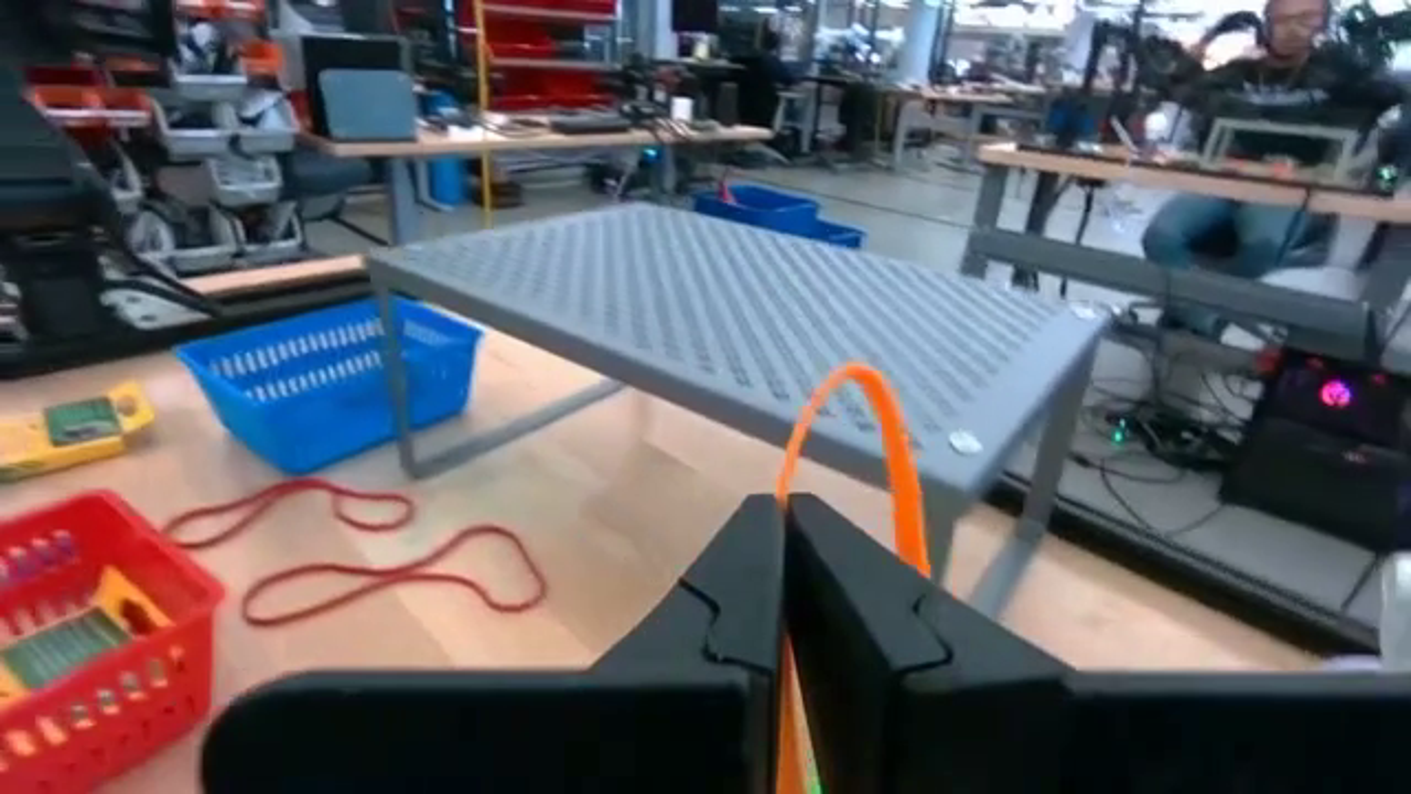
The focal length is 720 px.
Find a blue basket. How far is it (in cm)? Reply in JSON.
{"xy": [761, 208], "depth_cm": 352.8}
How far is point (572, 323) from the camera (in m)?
0.297
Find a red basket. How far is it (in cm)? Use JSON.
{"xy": [111, 713], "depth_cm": 23.8}
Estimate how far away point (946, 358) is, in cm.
28.5
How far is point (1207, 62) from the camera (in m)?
2.187
